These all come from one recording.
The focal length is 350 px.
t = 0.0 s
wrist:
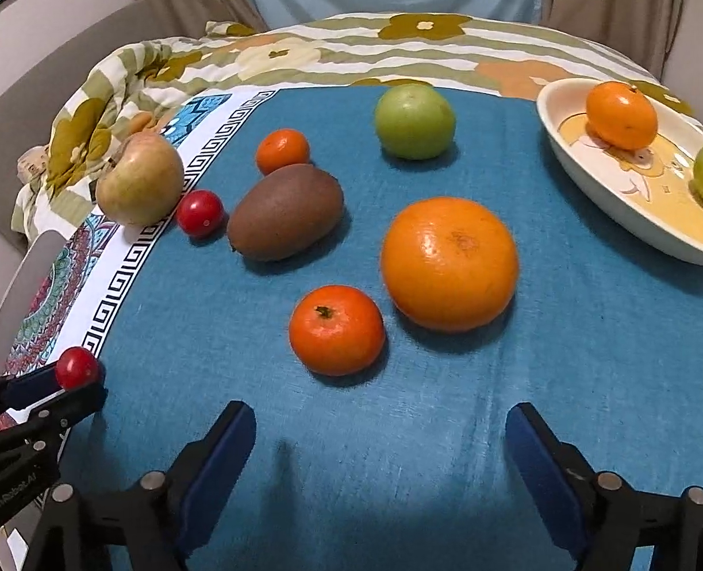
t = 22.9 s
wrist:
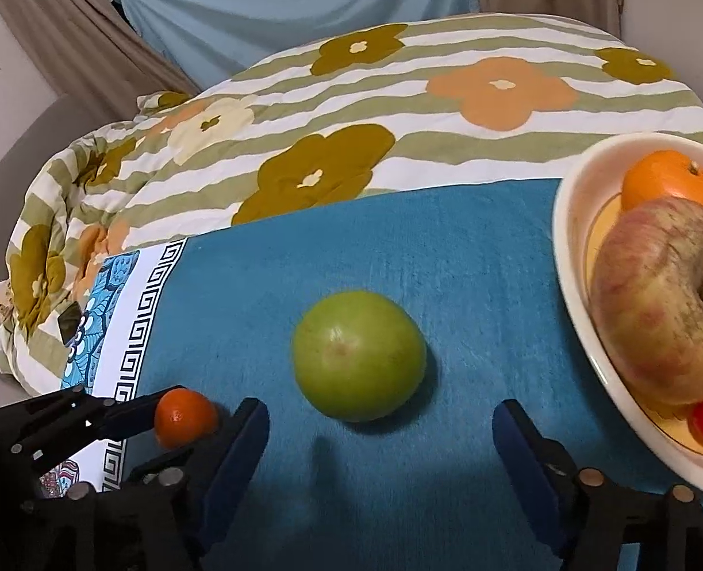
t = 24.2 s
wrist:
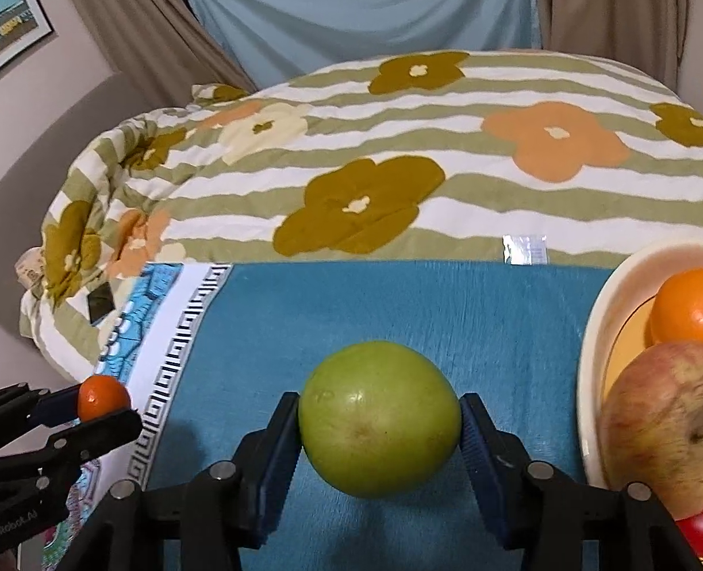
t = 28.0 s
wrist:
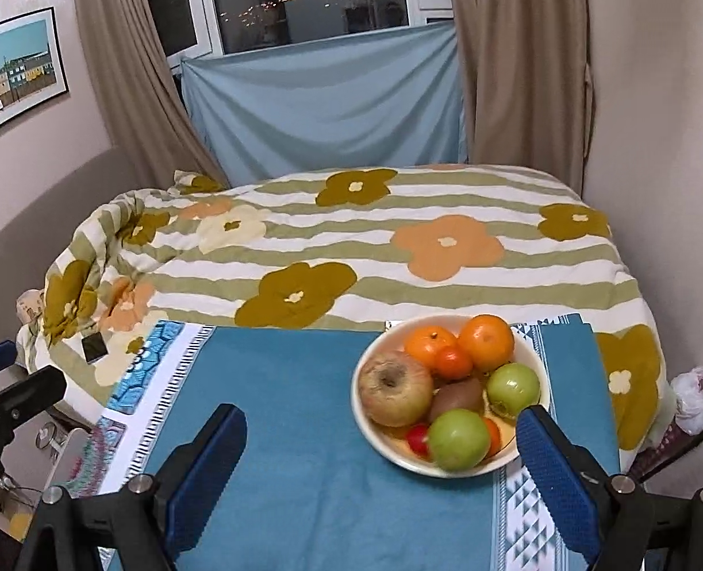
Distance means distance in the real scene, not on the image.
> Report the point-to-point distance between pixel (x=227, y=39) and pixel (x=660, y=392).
That's roughly 78.4 inches.
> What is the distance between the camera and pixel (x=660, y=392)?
Maybe 17.8 inches.
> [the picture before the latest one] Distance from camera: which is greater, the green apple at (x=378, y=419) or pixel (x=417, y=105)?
Pixel (x=417, y=105) is farther.
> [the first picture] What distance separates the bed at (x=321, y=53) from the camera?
32.7 inches from the camera.
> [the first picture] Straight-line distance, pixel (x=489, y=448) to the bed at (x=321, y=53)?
Approximately 40.1 inches.
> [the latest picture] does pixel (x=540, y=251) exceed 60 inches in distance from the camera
No.
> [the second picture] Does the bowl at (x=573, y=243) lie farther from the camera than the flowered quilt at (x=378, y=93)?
No.
